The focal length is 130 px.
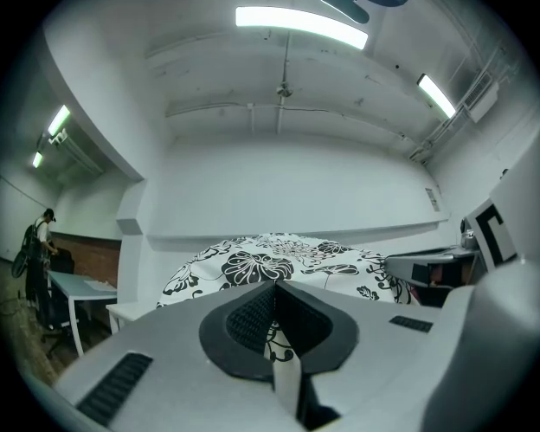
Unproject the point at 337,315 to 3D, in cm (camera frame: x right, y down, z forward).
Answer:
(3.4, 5.1, 5.2)

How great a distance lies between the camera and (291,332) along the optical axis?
79mm

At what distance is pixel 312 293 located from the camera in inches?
3.07

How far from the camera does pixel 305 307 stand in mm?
67

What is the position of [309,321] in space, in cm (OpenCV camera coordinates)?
(2.3, 6.3, 6.3)

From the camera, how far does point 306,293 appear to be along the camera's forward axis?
79 mm

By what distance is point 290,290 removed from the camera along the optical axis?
0.274 ft

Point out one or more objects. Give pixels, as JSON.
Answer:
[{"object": "cushion", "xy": [277, 256]}]

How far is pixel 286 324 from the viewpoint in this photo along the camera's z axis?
85mm

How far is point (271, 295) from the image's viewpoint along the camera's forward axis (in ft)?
0.305

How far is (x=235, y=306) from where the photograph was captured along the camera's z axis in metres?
0.064
